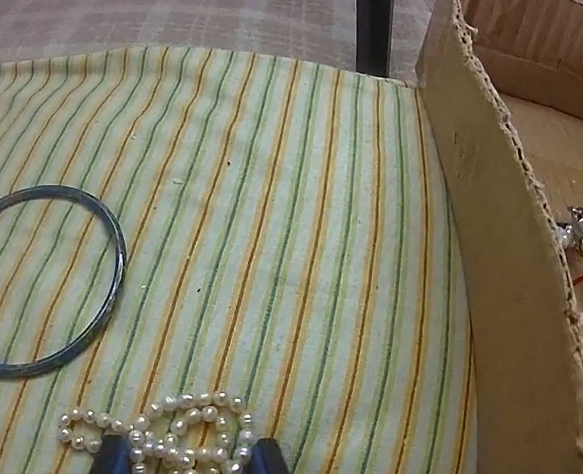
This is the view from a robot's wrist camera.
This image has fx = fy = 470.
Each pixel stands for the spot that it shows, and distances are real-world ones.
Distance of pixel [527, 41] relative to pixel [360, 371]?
17.0 cm
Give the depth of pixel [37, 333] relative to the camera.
12.3 cm
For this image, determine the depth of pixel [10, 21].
22.2 cm
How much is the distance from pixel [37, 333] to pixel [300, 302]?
8.1 cm
